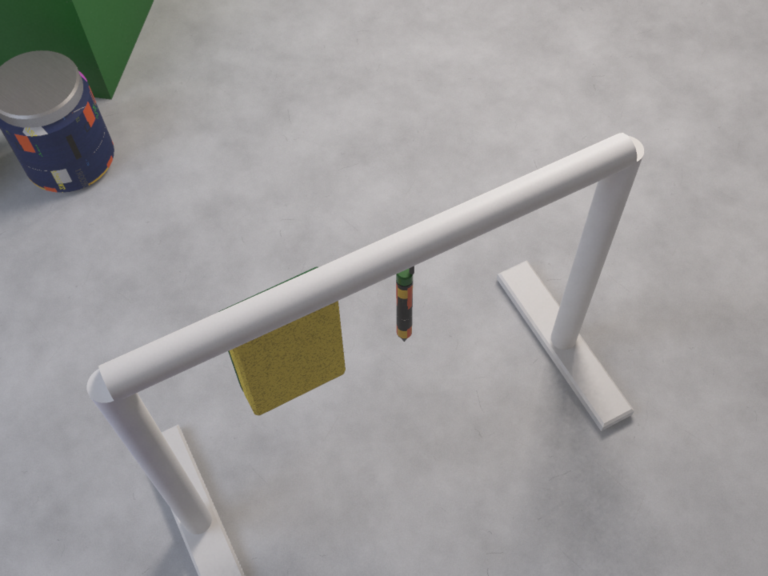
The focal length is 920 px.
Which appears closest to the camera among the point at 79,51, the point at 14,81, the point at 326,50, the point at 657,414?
the point at 657,414

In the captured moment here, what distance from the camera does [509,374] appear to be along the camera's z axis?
0.763 m

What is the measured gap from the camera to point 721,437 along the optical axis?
0.732 metres

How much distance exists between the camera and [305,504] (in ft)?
2.330

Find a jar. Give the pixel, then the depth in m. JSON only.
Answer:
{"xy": [53, 122], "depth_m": 0.784}

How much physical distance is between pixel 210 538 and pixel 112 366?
0.848 ft

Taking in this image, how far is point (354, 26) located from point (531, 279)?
0.355m

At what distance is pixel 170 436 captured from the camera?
0.727 metres

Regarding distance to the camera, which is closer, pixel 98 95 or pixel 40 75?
pixel 40 75

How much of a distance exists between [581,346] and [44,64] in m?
0.519

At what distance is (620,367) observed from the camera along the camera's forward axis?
764 millimetres

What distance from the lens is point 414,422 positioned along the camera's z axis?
74.3cm

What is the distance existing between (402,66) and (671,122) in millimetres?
271

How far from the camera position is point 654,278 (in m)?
0.806

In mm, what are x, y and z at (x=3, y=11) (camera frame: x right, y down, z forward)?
(-345, -251, 838)

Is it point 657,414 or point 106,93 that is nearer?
point 657,414

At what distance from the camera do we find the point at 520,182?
1.734ft

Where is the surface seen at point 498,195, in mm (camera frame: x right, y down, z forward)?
(65, -52, 523)
